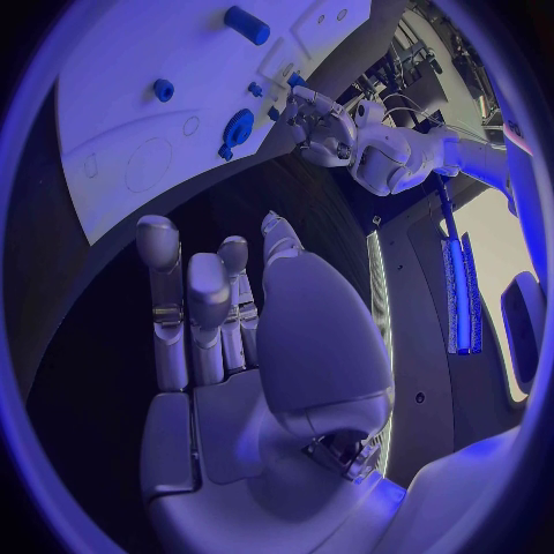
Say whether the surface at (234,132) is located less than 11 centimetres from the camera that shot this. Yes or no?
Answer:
no
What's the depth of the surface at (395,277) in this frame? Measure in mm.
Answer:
About 1458 millimetres from the camera.
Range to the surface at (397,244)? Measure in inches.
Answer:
Roughly 65 inches from the viewpoint.
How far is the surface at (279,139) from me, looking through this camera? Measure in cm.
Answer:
It's 43 centimetres away.
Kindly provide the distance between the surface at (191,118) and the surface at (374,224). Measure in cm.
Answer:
Around 270 centimetres.
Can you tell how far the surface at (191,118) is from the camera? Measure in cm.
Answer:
The depth is 13 centimetres.
